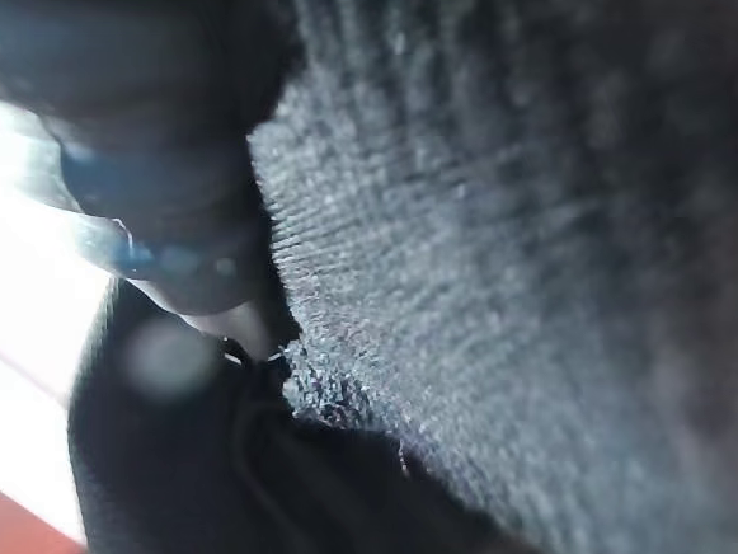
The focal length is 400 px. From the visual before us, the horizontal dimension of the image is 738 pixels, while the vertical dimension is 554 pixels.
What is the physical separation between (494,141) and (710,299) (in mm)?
20

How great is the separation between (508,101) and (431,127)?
11 mm

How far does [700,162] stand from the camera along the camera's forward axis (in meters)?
0.03

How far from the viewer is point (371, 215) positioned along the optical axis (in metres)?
0.07

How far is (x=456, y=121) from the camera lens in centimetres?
3.8

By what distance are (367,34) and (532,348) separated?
4.7 cm

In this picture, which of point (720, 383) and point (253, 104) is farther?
point (253, 104)

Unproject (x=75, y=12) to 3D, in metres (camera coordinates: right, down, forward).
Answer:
(-0.033, -0.030, 0.044)

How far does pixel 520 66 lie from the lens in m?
0.04

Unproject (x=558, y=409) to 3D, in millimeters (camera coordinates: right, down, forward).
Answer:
(18, 13, 40)

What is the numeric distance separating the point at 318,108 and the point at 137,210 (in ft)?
0.10

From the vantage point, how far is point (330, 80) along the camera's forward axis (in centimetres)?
6.2

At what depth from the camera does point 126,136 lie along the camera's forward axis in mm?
47

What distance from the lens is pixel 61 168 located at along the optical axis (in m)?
0.06

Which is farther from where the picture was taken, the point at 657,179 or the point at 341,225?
the point at 341,225

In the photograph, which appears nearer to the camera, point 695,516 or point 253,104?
point 695,516

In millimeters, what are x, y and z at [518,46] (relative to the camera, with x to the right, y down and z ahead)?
(13, -20, 37)

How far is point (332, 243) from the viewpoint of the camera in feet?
0.26

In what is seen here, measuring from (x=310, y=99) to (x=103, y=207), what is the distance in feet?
0.13

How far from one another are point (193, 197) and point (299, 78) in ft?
0.09

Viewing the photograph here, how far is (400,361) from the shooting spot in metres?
0.07
